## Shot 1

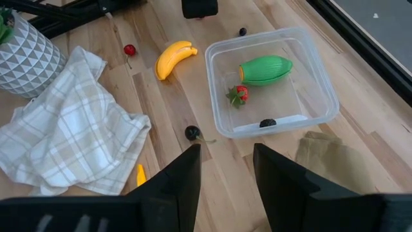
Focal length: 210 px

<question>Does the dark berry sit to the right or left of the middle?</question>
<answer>right</answer>
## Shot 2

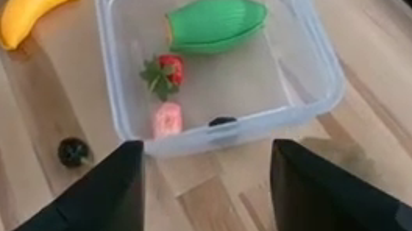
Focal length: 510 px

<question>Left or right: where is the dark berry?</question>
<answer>left</answer>
